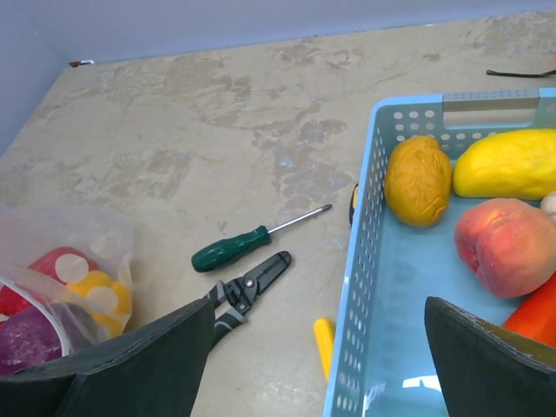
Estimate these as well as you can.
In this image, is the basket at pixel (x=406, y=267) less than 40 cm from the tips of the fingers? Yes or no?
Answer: yes
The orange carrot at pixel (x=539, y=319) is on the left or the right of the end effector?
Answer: right
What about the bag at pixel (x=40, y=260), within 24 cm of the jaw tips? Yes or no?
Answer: no
